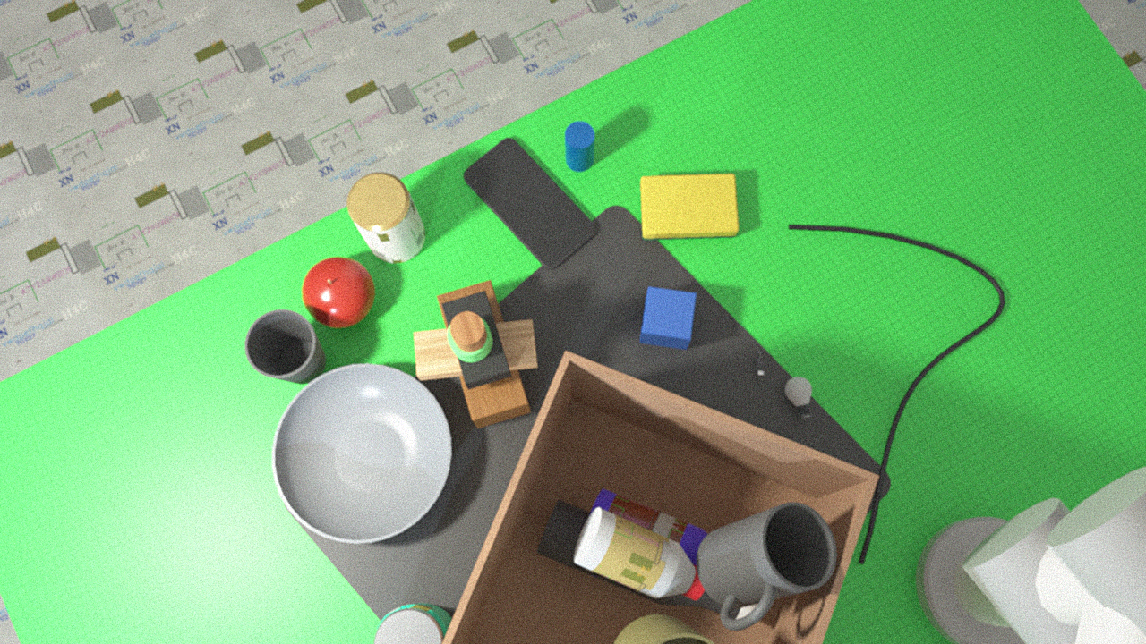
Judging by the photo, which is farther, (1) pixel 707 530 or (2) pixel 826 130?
(2) pixel 826 130

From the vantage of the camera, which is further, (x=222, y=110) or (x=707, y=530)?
(x=222, y=110)

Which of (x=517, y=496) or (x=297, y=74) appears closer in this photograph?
(x=517, y=496)

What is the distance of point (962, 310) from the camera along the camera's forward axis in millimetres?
1207

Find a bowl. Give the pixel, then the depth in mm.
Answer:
[361,453], 1167 mm

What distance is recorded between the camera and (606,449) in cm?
116.7

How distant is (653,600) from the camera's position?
1090 millimetres

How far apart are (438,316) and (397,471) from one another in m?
0.181

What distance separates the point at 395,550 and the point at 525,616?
0.516 ft

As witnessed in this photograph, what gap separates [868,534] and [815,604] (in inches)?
8.16

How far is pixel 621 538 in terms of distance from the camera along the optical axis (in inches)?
38.06

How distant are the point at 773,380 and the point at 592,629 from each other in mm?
335

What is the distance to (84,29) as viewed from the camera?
83.67 inches

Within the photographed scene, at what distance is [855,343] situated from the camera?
1199 millimetres

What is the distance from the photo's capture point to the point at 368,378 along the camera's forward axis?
116.2cm

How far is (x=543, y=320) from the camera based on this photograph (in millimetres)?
1205

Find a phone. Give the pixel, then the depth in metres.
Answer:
(529, 203), 1.230 metres

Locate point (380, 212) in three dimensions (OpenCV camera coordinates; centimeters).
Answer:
(-20.1, -11.4, 111.0)

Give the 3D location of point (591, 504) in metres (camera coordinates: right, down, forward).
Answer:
(0.020, 0.198, 1.153)
